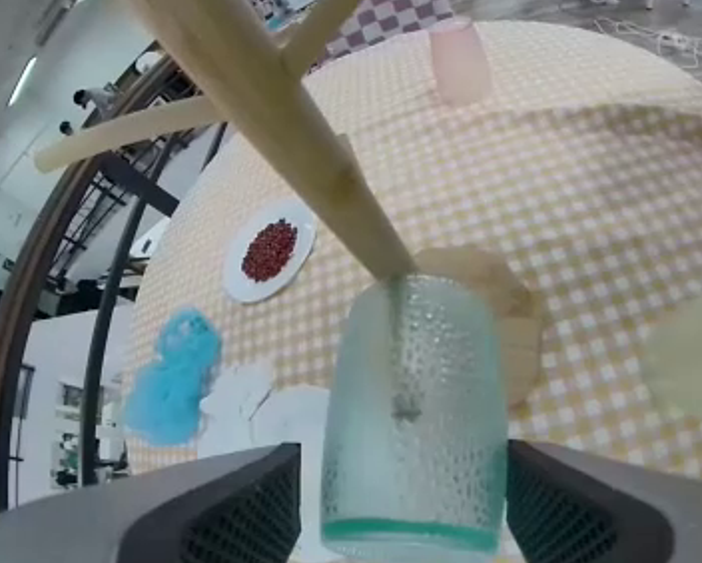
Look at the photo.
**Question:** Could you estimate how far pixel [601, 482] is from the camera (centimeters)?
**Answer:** 4.3

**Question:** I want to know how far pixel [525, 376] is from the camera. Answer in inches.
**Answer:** 7.4

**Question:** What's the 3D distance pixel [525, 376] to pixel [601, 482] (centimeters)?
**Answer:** 16.6

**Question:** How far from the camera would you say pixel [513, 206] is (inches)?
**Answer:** 10.2

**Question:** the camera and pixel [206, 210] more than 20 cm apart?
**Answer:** yes

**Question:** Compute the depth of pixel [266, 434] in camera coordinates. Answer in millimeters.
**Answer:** 275

